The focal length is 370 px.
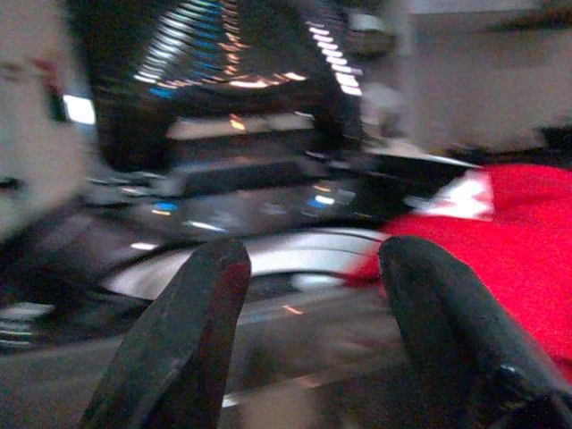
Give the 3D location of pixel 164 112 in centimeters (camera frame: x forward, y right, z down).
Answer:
(54.5, -18.8, -15.6)

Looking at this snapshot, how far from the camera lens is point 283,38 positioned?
573 mm

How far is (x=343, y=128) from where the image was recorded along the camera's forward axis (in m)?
0.639

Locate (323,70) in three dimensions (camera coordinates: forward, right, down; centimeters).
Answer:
(59.9, 5.9, -24.1)

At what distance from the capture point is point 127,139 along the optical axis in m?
0.543

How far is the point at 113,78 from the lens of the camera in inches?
20.15

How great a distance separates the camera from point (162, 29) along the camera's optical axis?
1.704 feet

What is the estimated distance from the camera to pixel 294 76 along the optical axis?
58.9 cm

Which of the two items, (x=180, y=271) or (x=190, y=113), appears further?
(x=190, y=113)

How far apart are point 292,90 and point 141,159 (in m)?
0.266

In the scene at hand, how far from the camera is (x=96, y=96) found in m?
0.514

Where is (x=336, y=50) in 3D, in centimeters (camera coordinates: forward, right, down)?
(60.0, 8.0, -27.5)

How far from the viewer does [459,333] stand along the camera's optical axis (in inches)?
2.56

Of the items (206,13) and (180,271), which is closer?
(180,271)

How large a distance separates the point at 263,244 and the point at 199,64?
33.3cm

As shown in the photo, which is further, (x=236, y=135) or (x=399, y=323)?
(x=236, y=135)

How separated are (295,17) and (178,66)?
20.2cm

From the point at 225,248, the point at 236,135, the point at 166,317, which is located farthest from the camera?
the point at 236,135

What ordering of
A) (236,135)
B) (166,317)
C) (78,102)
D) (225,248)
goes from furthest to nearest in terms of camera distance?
(236,135), (78,102), (225,248), (166,317)

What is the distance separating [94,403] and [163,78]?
0.549 meters

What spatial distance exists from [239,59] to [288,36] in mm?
88

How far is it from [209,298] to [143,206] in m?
0.573

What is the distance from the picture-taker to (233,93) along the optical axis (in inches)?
22.40
